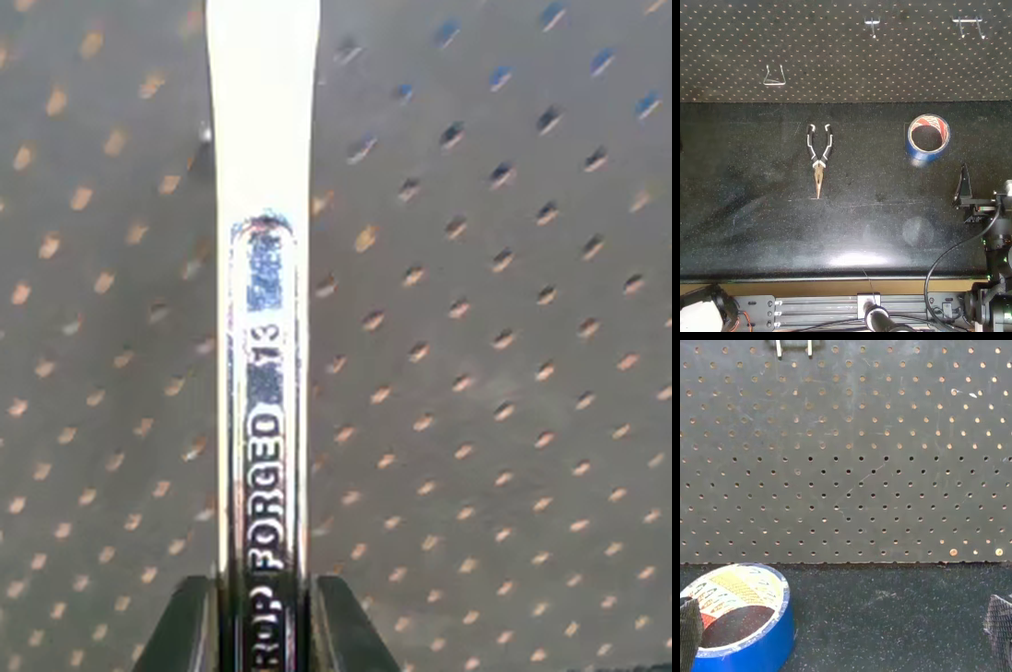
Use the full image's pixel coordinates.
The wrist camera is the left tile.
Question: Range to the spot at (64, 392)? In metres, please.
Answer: Roughly 0.228 m.

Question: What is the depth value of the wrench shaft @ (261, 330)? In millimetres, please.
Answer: The depth is 84 mm.

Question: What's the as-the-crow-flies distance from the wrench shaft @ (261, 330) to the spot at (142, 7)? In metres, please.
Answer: 0.136 m or so.

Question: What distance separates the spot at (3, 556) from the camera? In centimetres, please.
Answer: I'd say 25.5 cm.

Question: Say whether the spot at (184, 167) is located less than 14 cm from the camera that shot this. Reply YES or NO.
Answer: NO

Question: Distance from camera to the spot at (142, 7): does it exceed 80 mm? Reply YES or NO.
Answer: YES

